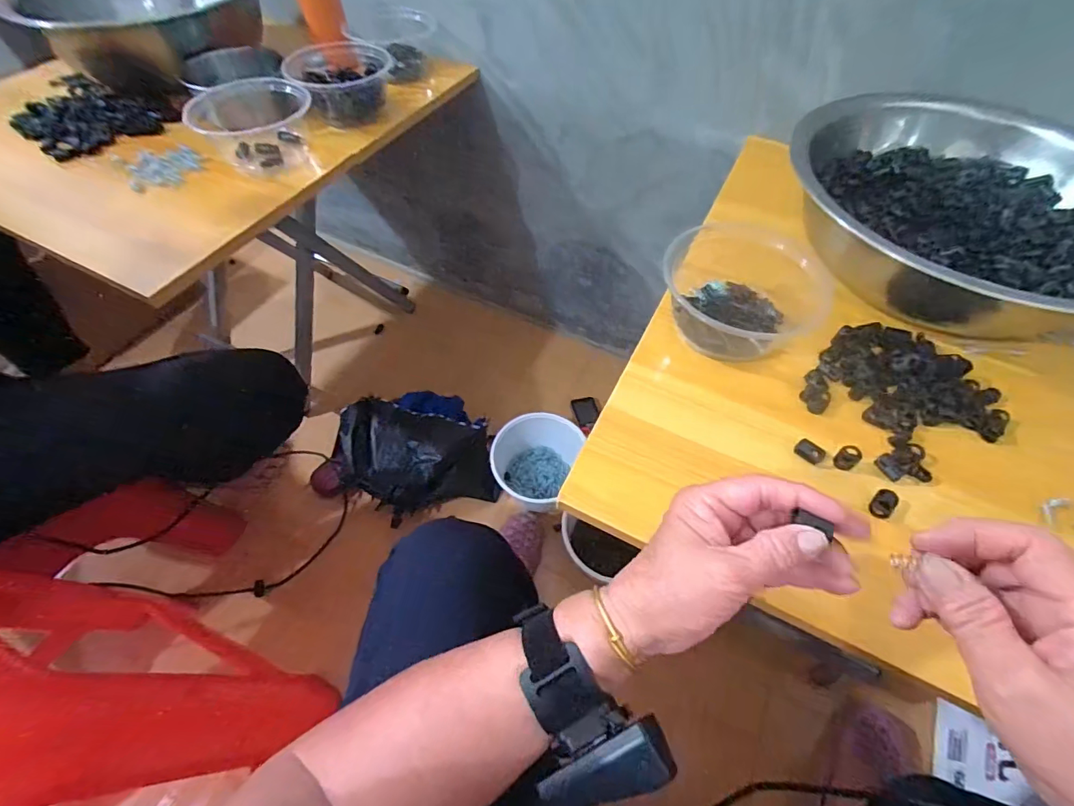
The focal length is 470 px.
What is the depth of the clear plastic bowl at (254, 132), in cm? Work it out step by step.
Opposite edges: (181, 115), (307, 114)
Real size ≈ 15.8 cm
Apparent size = √((307 - 181)² + (115 - 114)²) = 126 px
Distance = focal length · real size / apparent size = 470 · 15.8 / 126 = 58.9 cm
